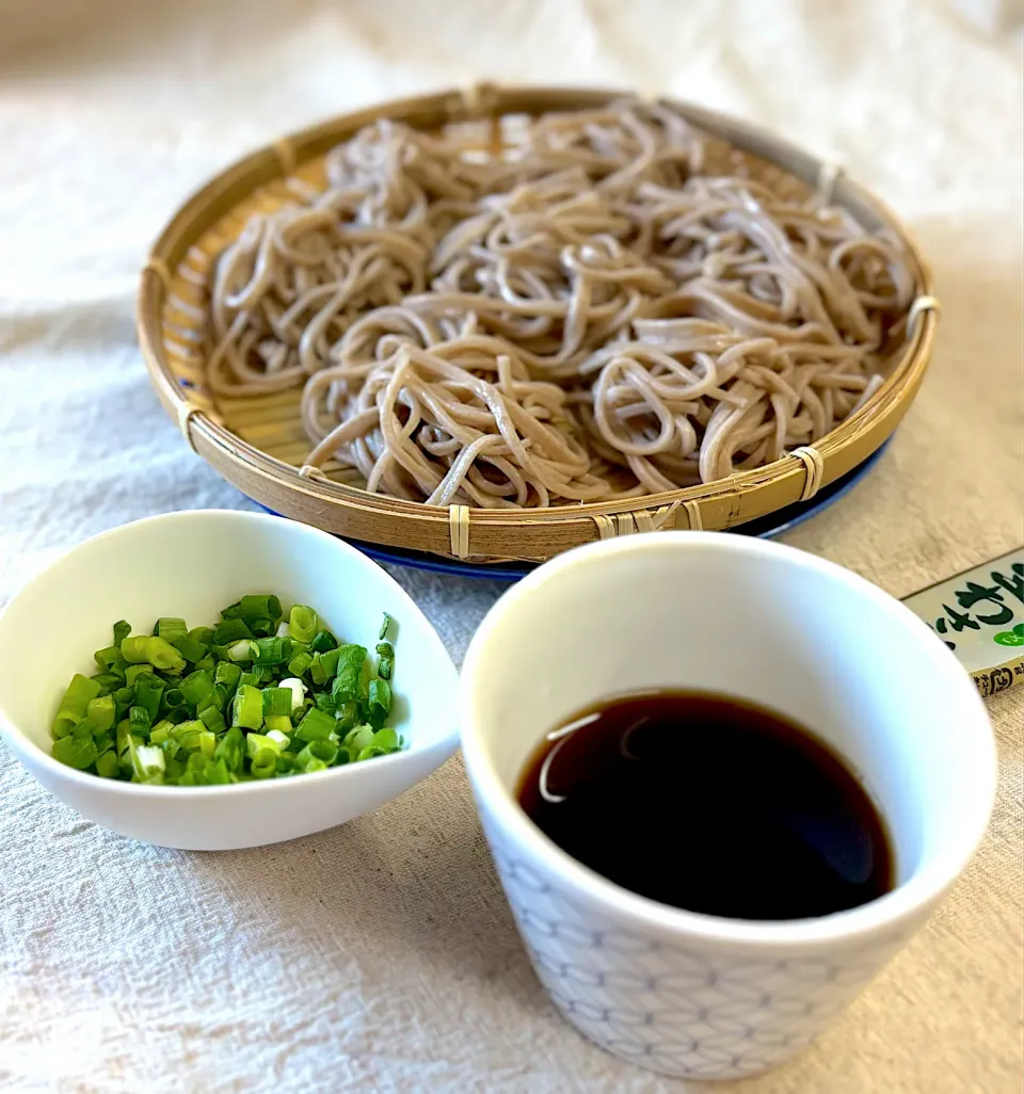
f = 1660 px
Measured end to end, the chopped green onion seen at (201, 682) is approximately 6.9 centimetres.
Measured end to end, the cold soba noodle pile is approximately 19.0 centimetres.
